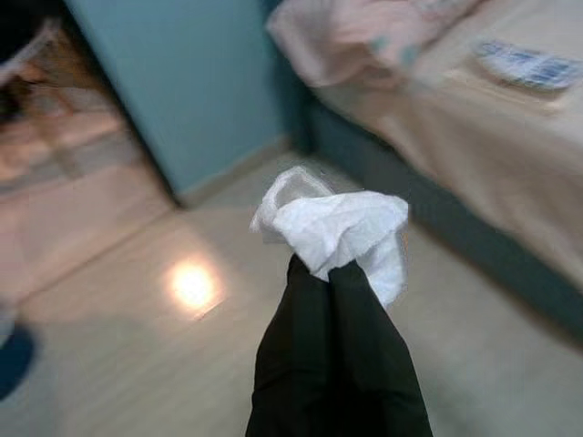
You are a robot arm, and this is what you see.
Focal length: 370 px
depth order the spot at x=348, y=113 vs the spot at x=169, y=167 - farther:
The spot at x=169, y=167.
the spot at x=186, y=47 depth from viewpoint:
0.91 meters.
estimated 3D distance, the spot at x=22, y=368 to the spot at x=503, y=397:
1.12 meters.
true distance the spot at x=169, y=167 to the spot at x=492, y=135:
0.84 meters.
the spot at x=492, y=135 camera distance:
0.64 meters.
